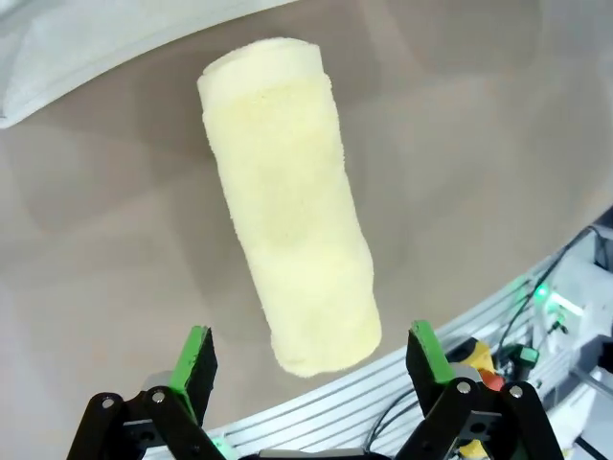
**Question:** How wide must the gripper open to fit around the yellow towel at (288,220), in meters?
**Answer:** My estimate is 0.071 meters.

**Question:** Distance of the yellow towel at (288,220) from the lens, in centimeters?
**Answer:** The yellow towel at (288,220) sits about 19.1 centimeters away.

